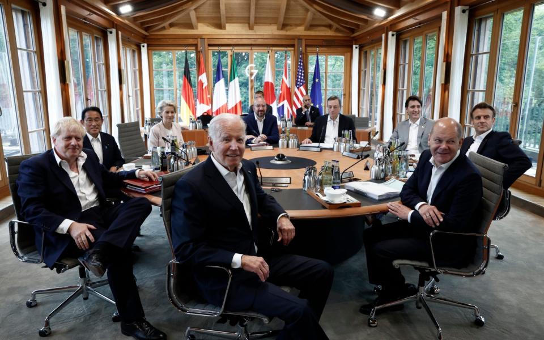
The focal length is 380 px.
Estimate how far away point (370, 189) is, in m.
2.451
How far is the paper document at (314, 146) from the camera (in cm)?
430.5
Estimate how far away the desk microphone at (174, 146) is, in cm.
300.6
